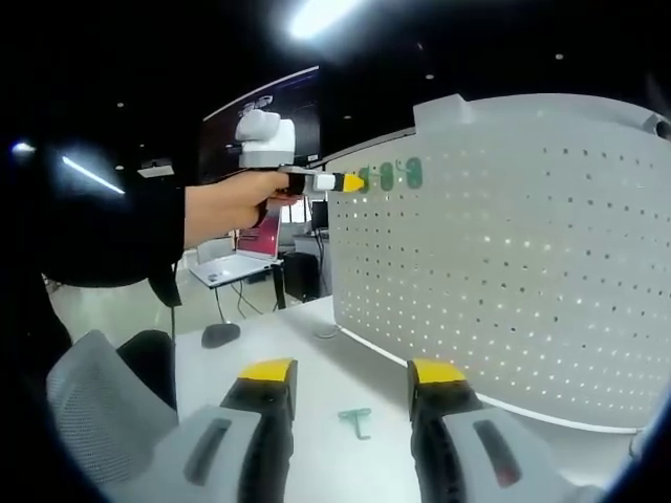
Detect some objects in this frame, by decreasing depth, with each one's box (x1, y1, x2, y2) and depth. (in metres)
black computer monitor: [311, 201, 328, 231], 2.867 m
laptop: [190, 209, 281, 288], 0.777 m
black computer monitor: [197, 67, 321, 184], 0.560 m
black computer mouse: [201, 324, 240, 349], 0.413 m
green hook: [339, 408, 371, 440], 0.241 m

